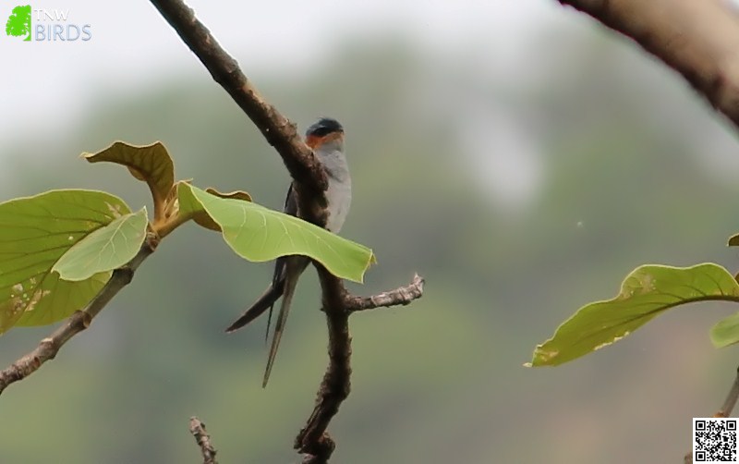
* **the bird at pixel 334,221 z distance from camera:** 103cm
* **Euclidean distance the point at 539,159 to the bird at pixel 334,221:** 25cm
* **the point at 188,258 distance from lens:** 113cm
